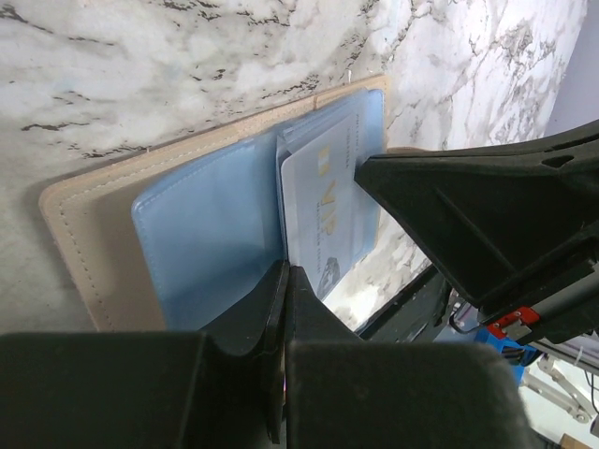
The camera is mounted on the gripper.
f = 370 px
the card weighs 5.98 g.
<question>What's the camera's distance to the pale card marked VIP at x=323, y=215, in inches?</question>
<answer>6.1</answer>
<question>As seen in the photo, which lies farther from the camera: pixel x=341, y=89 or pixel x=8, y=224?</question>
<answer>pixel x=341, y=89</answer>
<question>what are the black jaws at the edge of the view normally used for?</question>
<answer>gripping and picking things up</answer>
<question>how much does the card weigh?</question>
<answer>the card weighs 5.98 g.</answer>
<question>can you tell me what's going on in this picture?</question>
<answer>a black gripper is reaching over a blue and beige stitched wallet-like item with a pale vip card on it, lying on a marble-patterned surface.</answer>
